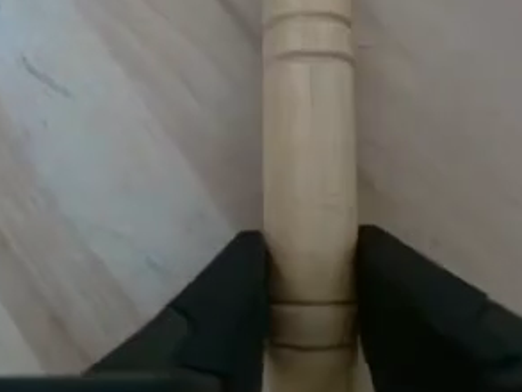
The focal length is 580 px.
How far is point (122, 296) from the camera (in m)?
0.108
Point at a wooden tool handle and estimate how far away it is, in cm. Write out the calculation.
Location: (309, 52)
Opposite edges: (264, 187), (354, 186)
Apparent size = √((354 - 264)² + (187 - 186)²) = 90 px
Physical size ≈ 1.5 cm
Depth = focal length · physical size / apparent size = 580 · 1.5 / 90 = 9.7 cm
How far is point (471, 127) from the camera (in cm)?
10.8
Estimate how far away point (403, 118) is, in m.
0.109
